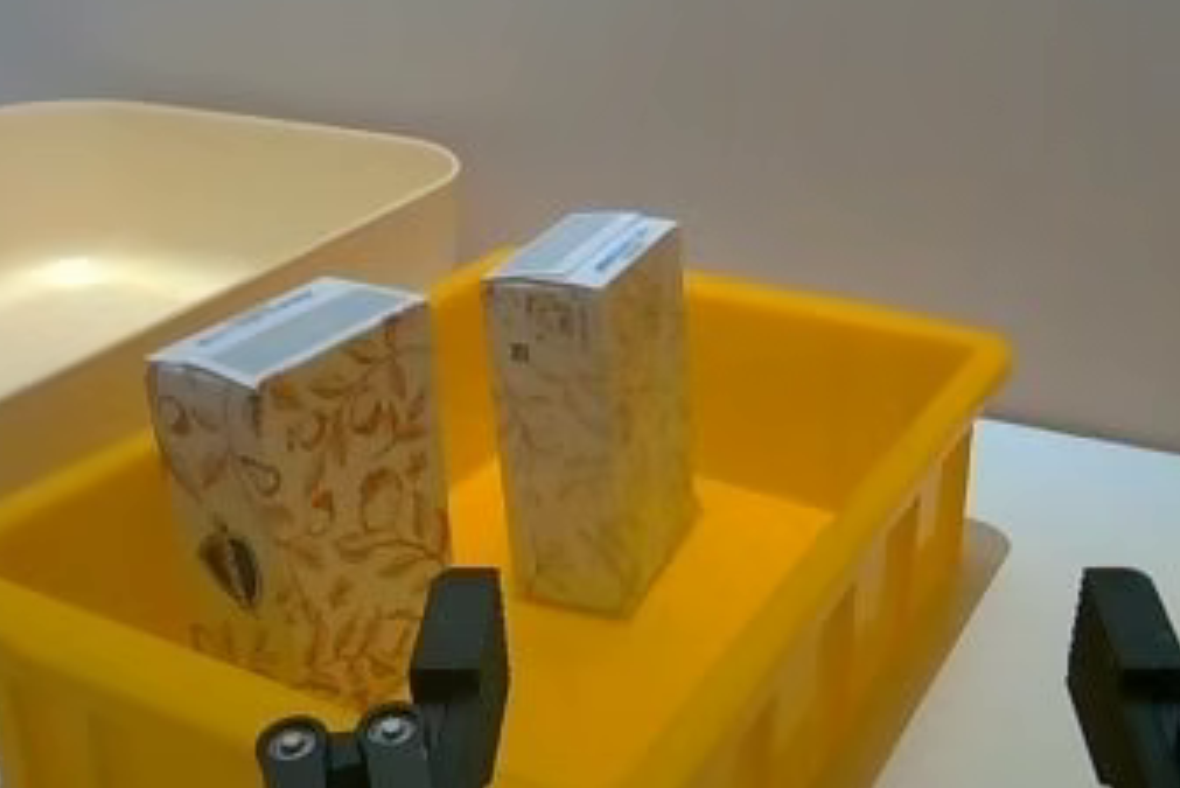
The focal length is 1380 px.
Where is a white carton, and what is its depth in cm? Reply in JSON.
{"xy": [582, 313], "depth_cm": 35.3}
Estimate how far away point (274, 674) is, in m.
0.325
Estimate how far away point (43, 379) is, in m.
0.352
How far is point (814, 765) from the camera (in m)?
0.330
